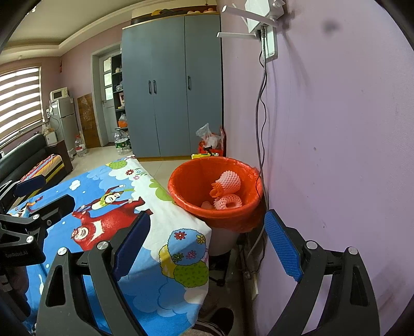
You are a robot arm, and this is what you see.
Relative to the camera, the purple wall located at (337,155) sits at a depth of 0.142 m.
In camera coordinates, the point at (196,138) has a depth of 1.932 m.
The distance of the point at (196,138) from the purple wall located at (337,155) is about 1.852 m.
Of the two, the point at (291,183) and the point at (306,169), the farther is the point at (291,183).
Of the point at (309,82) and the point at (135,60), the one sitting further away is the point at (135,60).
